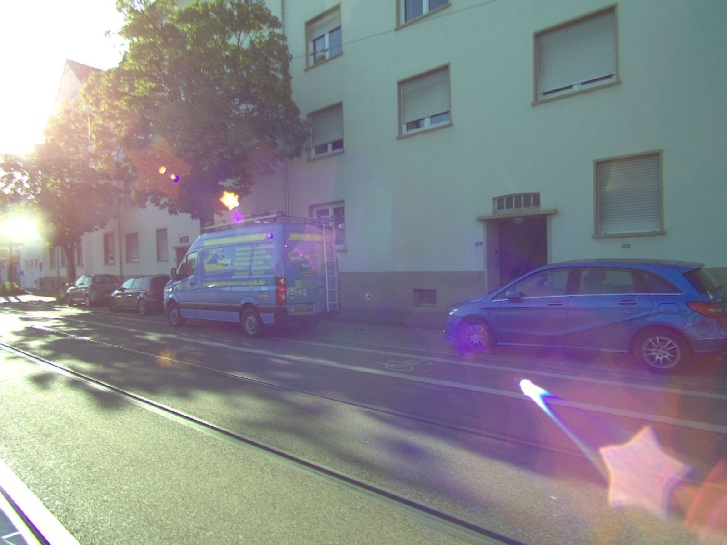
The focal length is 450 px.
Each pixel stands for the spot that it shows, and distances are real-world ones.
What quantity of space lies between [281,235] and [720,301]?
7332 mm

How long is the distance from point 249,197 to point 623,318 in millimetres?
14534

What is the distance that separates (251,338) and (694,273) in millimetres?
7968

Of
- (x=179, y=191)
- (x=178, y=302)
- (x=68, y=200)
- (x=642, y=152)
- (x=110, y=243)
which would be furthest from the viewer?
(x=110, y=243)

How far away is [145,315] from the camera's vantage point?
16.1 meters

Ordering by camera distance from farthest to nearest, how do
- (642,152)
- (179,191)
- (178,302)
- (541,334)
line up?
1. (179,191)
2. (178,302)
3. (642,152)
4. (541,334)

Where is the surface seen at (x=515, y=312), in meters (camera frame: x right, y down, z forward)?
(2.50, 0.64, 7.70)

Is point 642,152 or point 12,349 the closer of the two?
point 12,349

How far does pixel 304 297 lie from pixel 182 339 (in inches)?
112

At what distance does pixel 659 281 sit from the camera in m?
6.60

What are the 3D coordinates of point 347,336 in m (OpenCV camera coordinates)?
(-0.37, 1.41, 10.28)

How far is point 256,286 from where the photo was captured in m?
10.0

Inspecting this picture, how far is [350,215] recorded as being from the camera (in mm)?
14744

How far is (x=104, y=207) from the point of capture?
24460 mm

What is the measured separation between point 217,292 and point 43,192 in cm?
1611

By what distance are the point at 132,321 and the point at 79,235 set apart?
46.0ft

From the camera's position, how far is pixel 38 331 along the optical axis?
37.4ft

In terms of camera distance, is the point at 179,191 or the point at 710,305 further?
the point at 179,191

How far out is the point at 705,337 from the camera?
623 centimetres

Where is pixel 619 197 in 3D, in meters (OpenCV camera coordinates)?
(5.50, -1.57, 10.18)

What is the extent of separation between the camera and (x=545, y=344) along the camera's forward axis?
7511 millimetres

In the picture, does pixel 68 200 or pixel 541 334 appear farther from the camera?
pixel 68 200

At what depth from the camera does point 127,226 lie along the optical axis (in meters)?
25.5
